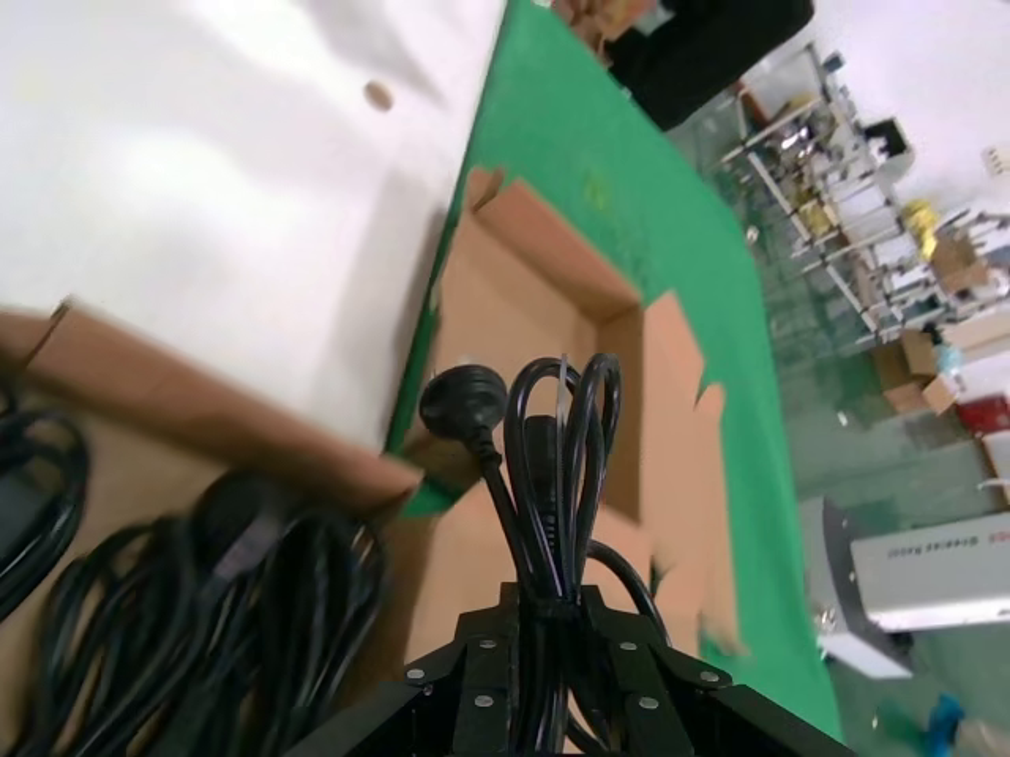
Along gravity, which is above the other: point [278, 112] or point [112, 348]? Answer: It's point [112, 348].
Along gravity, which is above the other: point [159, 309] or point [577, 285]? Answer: It's point [577, 285].
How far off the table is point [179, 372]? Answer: Its height is 2 inches.
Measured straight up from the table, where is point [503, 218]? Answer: Its height is 1 inch.
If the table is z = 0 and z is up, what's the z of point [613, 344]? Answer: It's 1 inch up.
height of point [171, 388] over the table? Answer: Its height is 2 inches.
